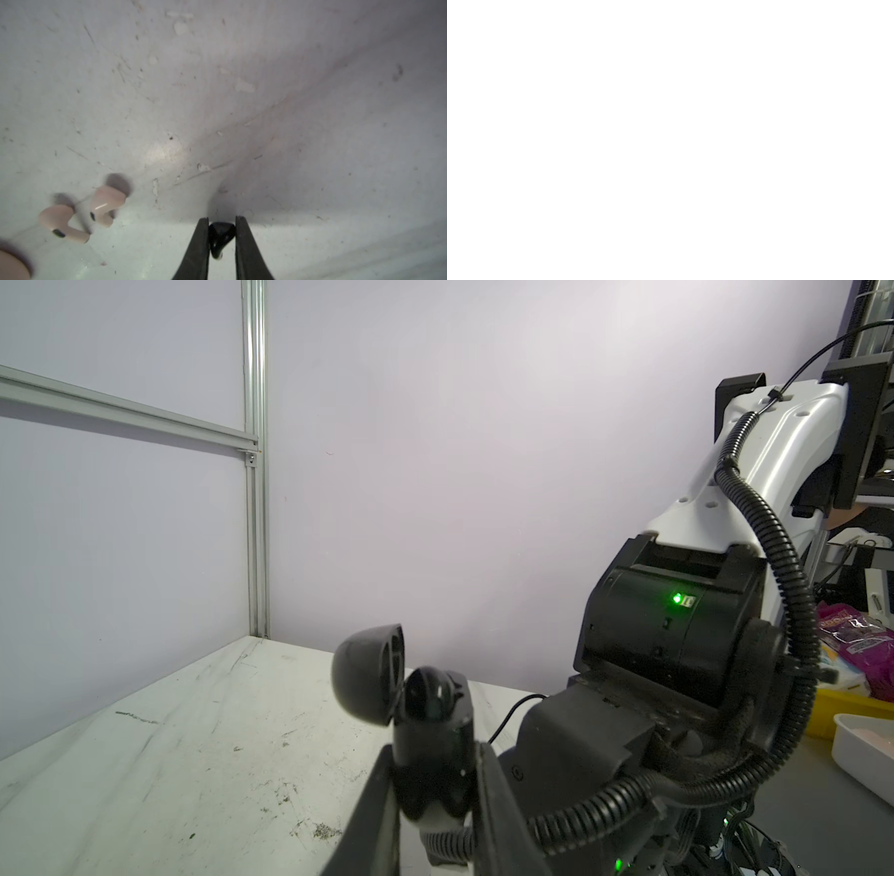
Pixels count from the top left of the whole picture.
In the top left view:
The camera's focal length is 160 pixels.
Checking: how far is pixel (225, 75) from my camera right now (centimeters)?

~7cm

From this vantage point, how far off is pixel (217, 90) (centimeters)?

~8cm

In terms of depth, which comes first from the camera: pixel (160, 52) or pixel (290, 194)?

Pixel (160, 52)

How far does the counter at (266, 97) lie from the point of view of this shot (centimeters)?

~8cm

Tell me the distance between pixel (325, 156) and the counter at (266, 97). In centimeters, please.

~5cm

Distance, pixel (256, 106) to pixel (217, 90) (centimeters)?

~2cm

Camera distance of pixel (256, 106) (centimeters)?

~8cm

